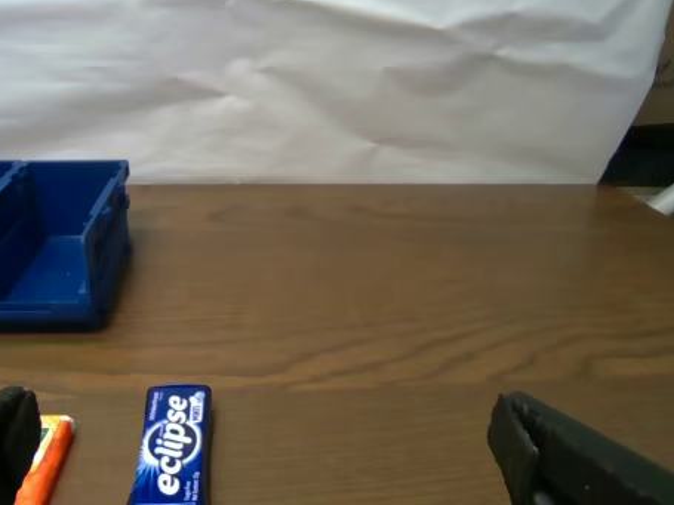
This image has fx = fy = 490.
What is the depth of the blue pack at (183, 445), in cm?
25.6
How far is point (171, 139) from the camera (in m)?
0.579
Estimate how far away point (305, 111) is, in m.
0.577
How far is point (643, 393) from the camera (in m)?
0.333
